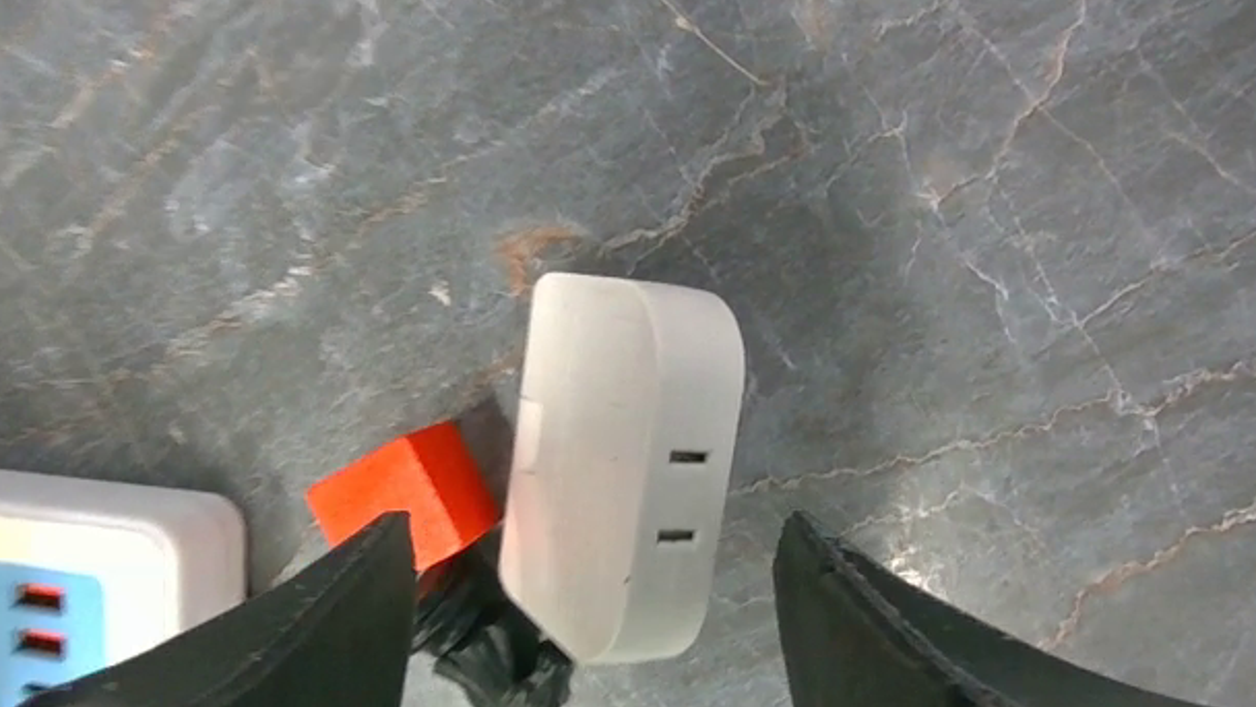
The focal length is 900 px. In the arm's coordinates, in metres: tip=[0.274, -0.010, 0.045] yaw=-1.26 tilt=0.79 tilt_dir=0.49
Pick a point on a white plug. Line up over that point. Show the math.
White plug: at (620, 457)
Where the gripper would land: (595, 529)
Error right in the image: about 0.005 m
Error up in the image: about 0.013 m
Image right, in the arm's axes = (cos(yaw), sin(yaw)) = (cos(-1.26), sin(-1.26)) = (0.306, -0.952)
Image up, in the arm's axes = (-sin(yaw), cos(yaw)) = (0.952, 0.306)
Move = error right * image right + error up * image up = 0.005 * (0.306, -0.952) + 0.013 * (0.952, 0.306) = (0.014, -0.001) m
New position = tip + move = (0.274, -0.010) + (0.014, -0.001) = (0.288, -0.011) m
Distance to move = sqrt(0.014^2 + (-0.001)^2) = 0.014 m
Lined up before moving (within 0.02 m)? 0.014 < 0.02, so yes
